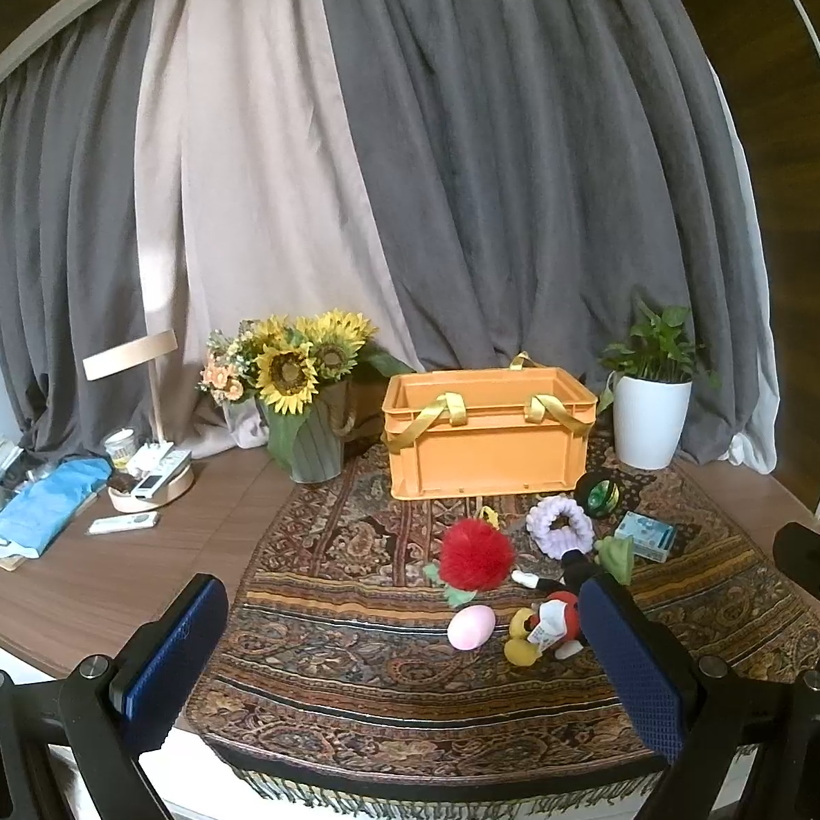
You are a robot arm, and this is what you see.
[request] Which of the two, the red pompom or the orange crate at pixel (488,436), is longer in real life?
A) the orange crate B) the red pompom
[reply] A
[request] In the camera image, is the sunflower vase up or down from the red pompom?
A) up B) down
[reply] A
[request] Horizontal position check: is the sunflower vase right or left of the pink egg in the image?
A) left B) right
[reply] A
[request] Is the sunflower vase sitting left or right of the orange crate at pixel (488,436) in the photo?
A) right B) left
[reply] B
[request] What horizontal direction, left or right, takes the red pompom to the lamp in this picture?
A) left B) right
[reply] A
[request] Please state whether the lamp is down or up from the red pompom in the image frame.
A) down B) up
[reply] B
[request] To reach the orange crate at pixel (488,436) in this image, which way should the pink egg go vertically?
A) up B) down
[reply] A
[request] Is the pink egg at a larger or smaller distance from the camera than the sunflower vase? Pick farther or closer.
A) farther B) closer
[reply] B
